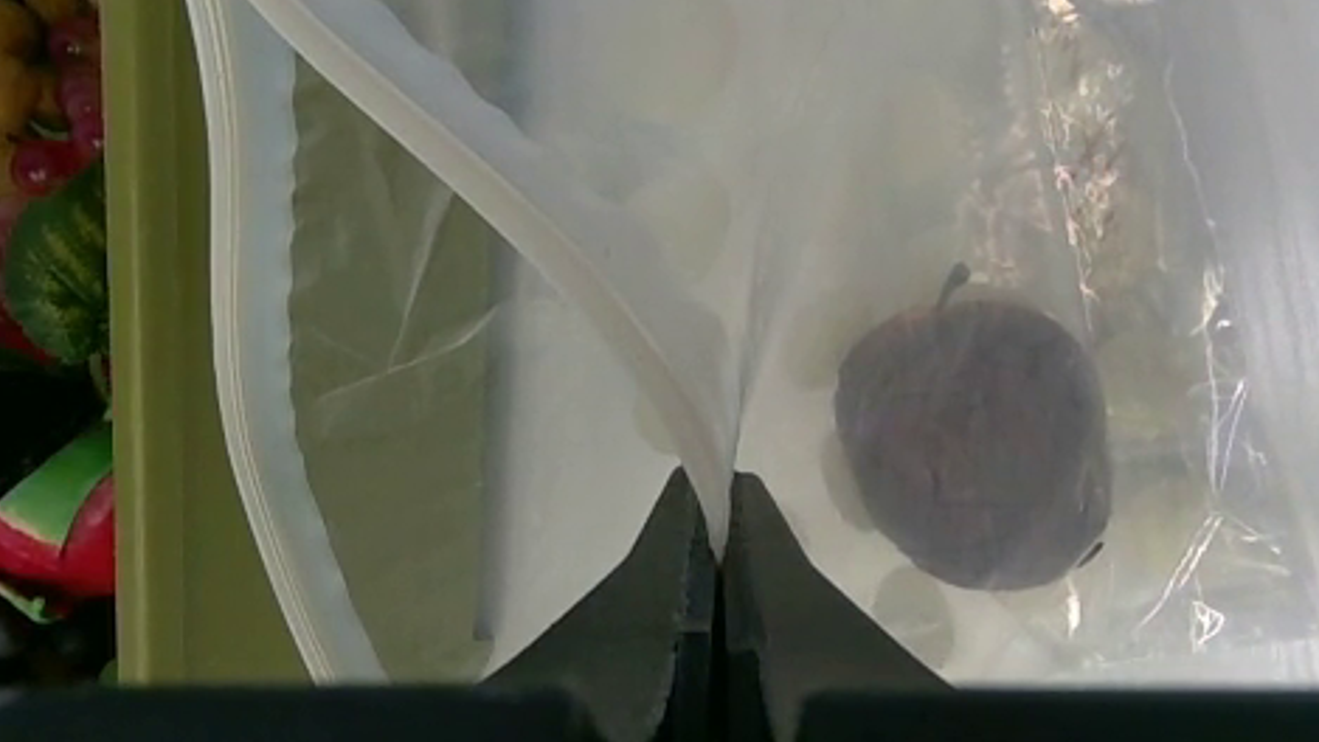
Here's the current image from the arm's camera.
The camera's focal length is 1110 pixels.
the dark purple fruit near (966, 406) width: 0.065 m
depth reading for the dark purple fruit near (966, 406): 0.277 m
